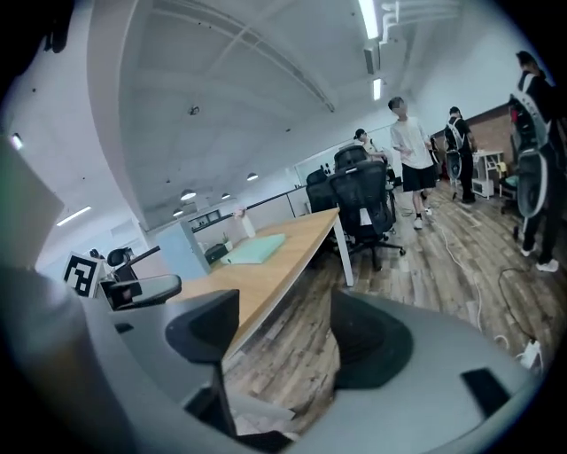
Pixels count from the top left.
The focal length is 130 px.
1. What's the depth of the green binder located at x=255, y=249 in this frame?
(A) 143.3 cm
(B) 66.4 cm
B
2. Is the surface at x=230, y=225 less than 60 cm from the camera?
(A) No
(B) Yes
A
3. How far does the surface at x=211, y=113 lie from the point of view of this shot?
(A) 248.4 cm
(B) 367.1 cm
A
